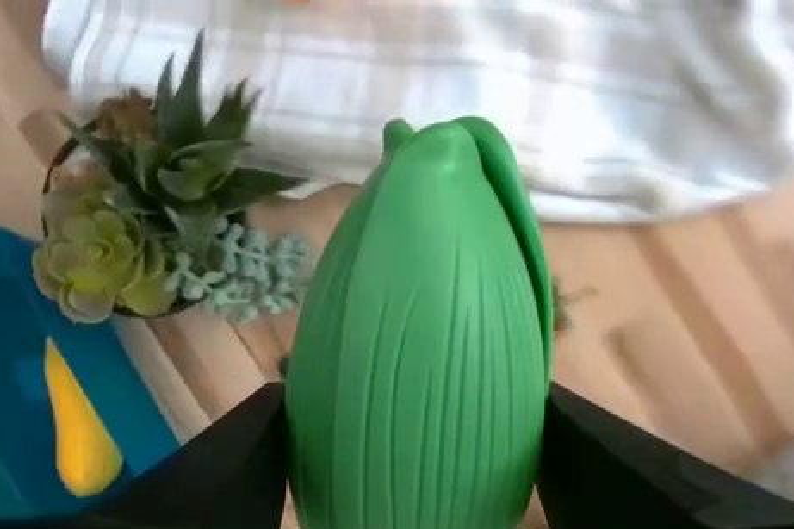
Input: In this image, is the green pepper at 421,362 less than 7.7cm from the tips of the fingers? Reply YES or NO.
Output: YES
